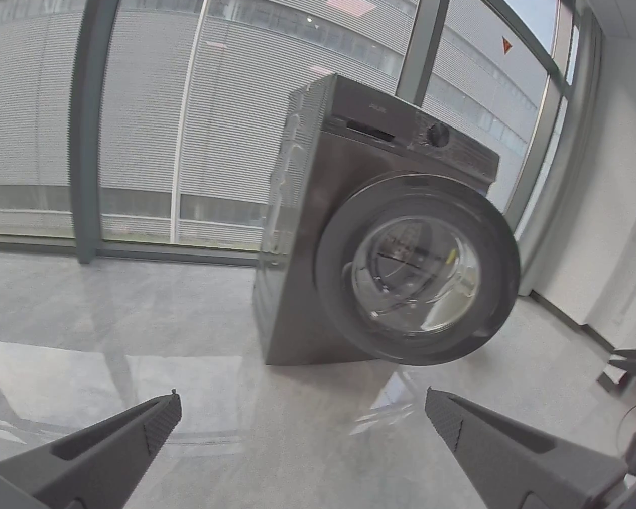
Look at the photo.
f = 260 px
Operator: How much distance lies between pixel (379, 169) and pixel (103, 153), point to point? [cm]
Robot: 118.2 centimeters.
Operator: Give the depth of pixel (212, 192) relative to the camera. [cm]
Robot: 118.9 centimeters.
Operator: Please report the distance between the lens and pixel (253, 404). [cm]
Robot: 65.7 centimeters.
